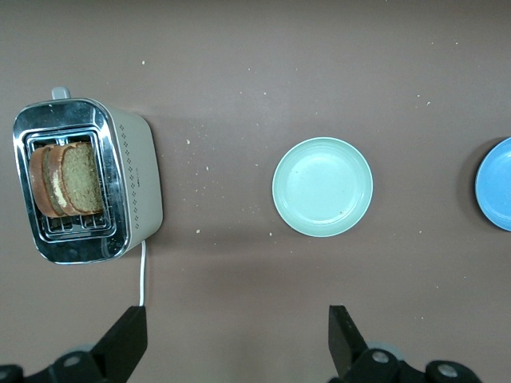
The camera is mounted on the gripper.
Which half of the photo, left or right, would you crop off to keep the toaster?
right

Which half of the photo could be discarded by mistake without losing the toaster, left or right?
right

